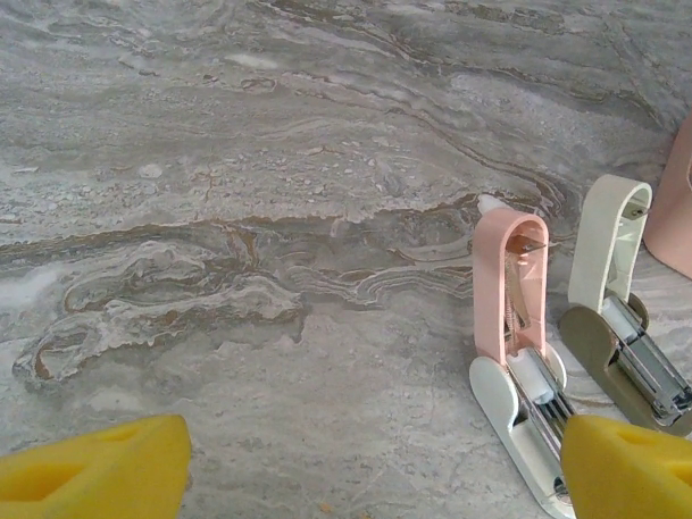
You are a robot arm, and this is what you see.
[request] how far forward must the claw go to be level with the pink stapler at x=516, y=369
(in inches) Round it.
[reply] roughly 3 in
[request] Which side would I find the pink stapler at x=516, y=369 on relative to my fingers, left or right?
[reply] right
